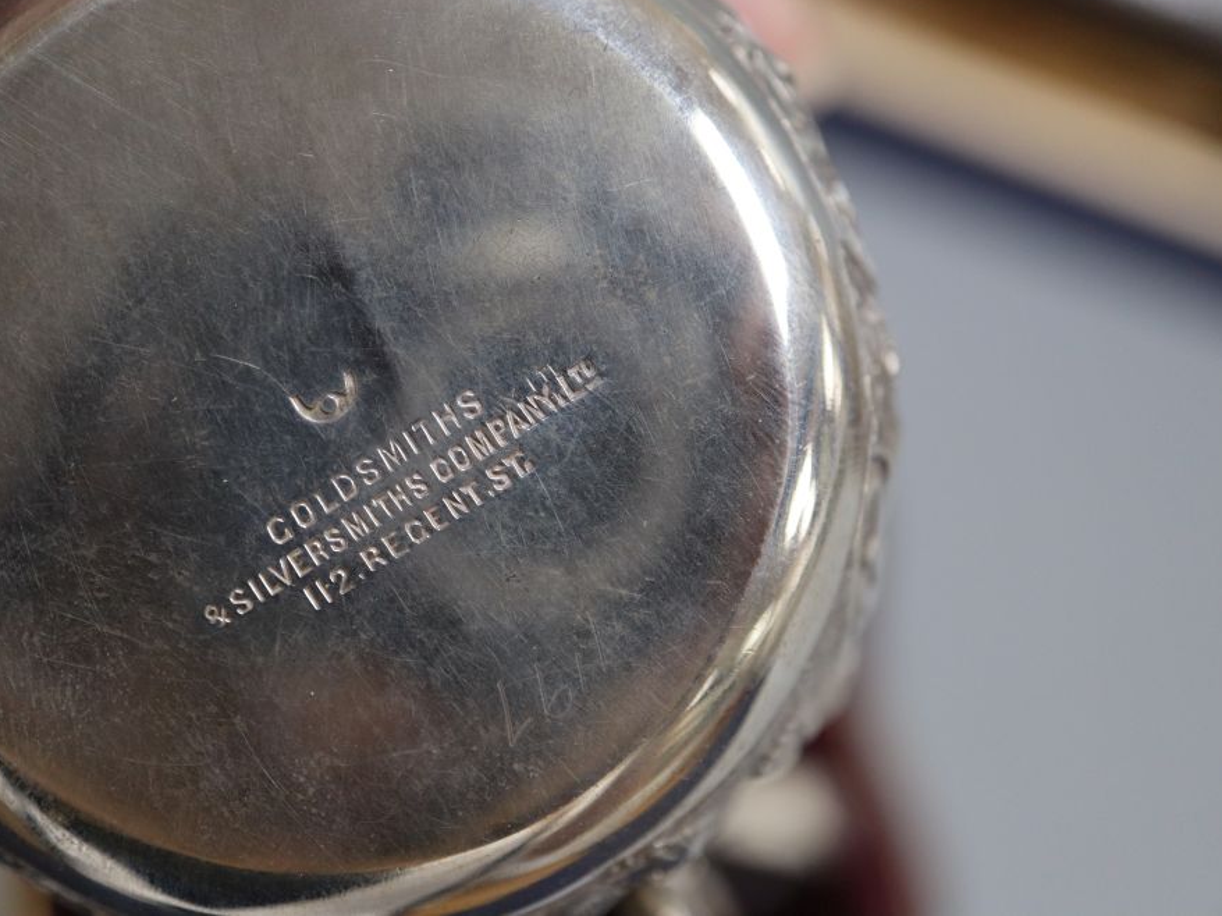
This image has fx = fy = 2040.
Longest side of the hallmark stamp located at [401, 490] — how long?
0.020 metres
